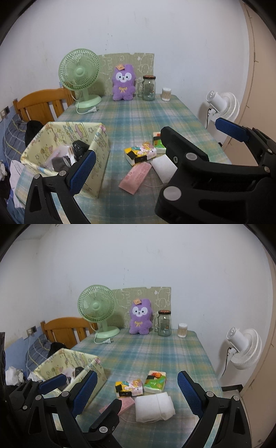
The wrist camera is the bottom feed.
Comparing the cartoon tissue pack at pixel column 129, row 388 with the patterned board at pixel column 160, row 298, the nearer to the camera is the cartoon tissue pack.
The real-world distance between the patterned board at pixel column 160, row 298 and the cartoon tissue pack at pixel column 129, row 388 is approximately fifty-five centimetres.
Pixel column 73, row 284 lies at roughly sixty-seven centimetres from the camera.
Pixel column 189, row 346 sits forty-eight centimetres from the camera.
Relative to the camera, pixel column 158, row 298 sits at a depth of sixty-two centimetres.
Pixel column 162, row 374 sits thirty centimetres from the camera.
The segment joining pixel column 158, row 298 and pixel column 184, row 421 has a length of sixty-four centimetres.
